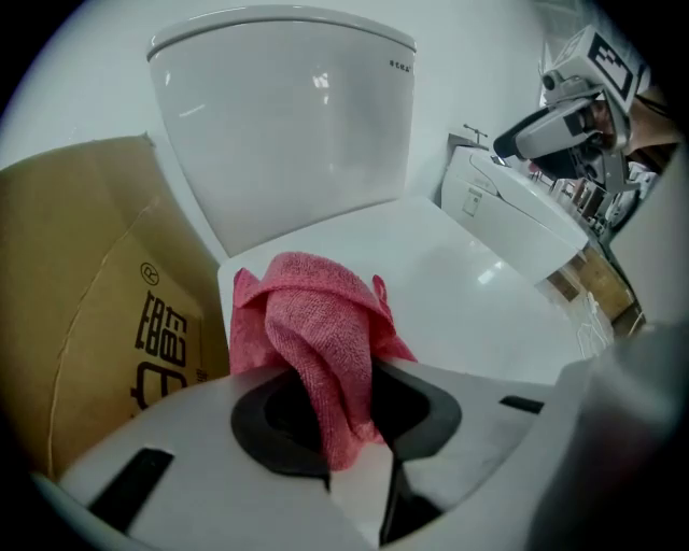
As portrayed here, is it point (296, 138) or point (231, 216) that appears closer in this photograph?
point (296, 138)

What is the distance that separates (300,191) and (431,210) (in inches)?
8.65

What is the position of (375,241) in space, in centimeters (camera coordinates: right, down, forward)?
(4.0, -4.4, 20.5)

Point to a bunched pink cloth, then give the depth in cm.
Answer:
(322, 329), 7.3 cm

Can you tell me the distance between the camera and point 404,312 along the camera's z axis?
150 mm

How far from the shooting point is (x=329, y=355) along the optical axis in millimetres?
71

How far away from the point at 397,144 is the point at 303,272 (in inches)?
11.40

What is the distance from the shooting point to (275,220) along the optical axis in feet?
0.722

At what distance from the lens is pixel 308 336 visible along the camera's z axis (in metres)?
0.071

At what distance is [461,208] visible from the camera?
590 mm

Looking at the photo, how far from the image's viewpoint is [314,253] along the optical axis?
190mm

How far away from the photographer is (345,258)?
0.187 m

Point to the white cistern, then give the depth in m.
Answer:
[285, 130], 0.148 m

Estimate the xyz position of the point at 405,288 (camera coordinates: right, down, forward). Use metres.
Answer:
(0.065, 0.014, 0.166)

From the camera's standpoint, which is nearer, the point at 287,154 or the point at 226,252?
the point at 287,154

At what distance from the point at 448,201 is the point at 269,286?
33.49 inches

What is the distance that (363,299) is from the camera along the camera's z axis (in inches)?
3.55

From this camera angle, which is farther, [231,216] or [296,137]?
[231,216]
